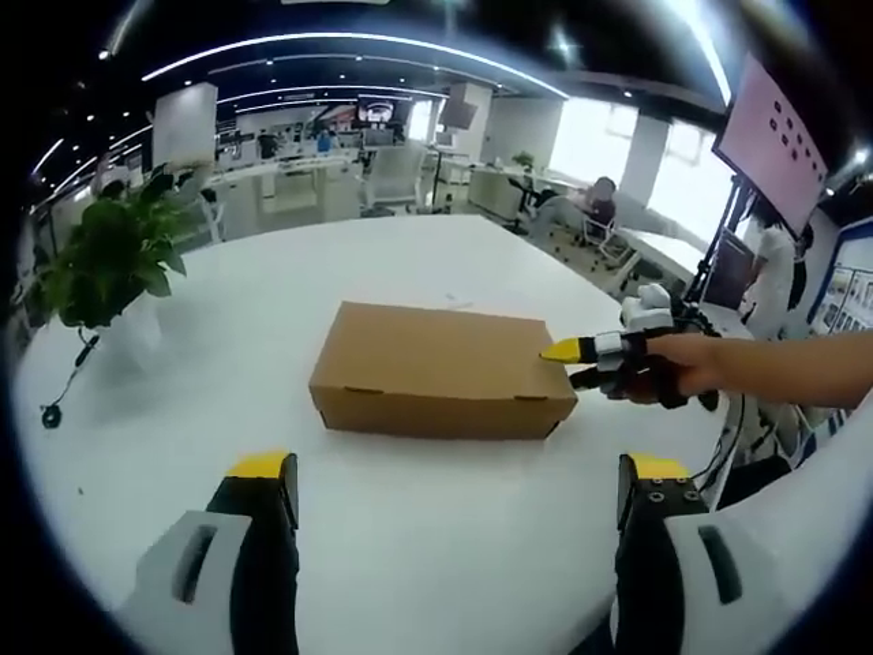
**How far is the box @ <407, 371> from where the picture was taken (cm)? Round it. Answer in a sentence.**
Along the camera's viewing axis, the box @ <407, 371> is 31 cm out.

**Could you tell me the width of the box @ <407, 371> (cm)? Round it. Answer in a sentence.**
The estimated width of the box @ <407, 371> is 17 cm.

